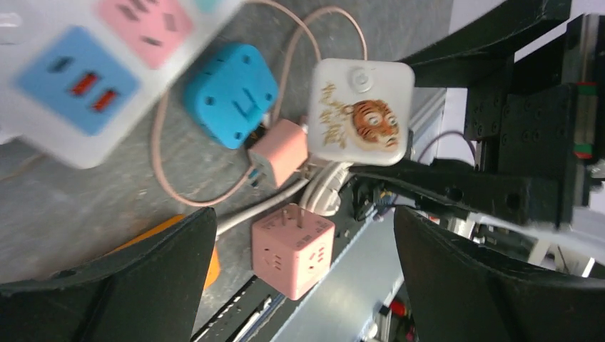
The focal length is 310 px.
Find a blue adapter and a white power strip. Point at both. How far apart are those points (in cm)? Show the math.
Blue adapter: pixel (232, 90), depth ≈ 20.9 cm
White power strip: pixel (95, 53), depth ≈ 12.9 cm
Gap across the image ≈ 3.9 cm
Depth gap = 20.9 − 12.9 = 8.0 cm
Distance = √(gap across the image² + depth gap²) = √(3.9² + 8.0²) = 8.9 cm
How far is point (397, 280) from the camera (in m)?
0.885
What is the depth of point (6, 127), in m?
0.114
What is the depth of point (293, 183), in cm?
32.6
